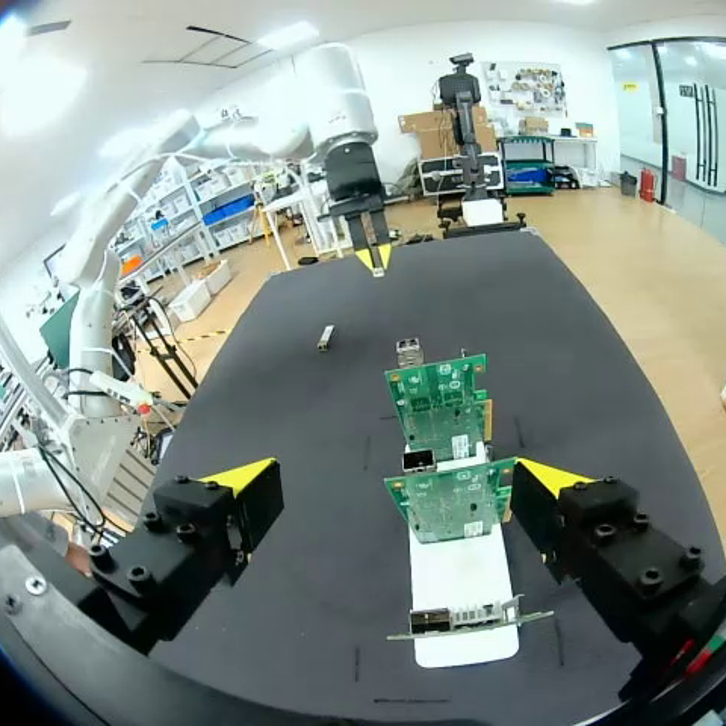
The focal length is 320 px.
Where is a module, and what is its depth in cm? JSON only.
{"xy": [439, 407], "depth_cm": 22.4}
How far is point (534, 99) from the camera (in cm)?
280.0
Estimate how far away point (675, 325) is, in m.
1.32
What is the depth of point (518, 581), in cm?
19.9
